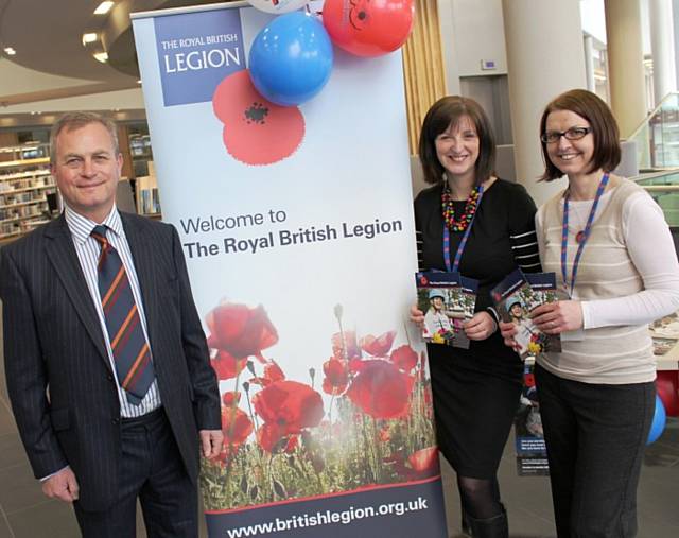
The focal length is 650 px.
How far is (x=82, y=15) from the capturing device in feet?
34.3

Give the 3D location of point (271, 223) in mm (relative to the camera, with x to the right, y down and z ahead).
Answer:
(-239, -159, 2256)

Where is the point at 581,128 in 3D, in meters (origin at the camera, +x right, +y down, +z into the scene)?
(0.69, -0.40, 1.84)

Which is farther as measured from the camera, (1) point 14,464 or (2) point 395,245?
(1) point 14,464

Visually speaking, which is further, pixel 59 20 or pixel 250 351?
pixel 59 20

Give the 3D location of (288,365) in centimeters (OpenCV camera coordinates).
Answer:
(-19, 35, 233)

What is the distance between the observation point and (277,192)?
88.4 inches

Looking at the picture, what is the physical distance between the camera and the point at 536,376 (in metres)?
2.12

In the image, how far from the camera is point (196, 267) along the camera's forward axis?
2252 millimetres

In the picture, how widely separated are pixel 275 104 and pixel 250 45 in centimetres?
21

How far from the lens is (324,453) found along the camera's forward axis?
2.38 metres

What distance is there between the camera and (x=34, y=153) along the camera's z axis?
20359 mm

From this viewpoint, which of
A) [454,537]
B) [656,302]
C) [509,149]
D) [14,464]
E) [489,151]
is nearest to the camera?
[656,302]

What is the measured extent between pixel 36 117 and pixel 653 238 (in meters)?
20.7

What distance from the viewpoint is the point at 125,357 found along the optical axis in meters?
1.77

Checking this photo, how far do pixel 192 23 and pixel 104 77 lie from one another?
16923 millimetres

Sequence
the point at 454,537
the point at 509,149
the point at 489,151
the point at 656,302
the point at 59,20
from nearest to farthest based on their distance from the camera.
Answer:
the point at 656,302
the point at 489,151
the point at 454,537
the point at 509,149
the point at 59,20

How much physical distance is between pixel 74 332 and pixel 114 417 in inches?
10.1

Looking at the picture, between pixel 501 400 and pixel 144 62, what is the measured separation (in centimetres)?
167

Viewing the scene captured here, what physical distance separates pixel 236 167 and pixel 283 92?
1.09ft

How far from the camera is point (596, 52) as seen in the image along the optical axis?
24266mm

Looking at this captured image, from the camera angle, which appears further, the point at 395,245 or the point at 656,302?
the point at 395,245

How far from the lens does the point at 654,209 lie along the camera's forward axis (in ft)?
5.79
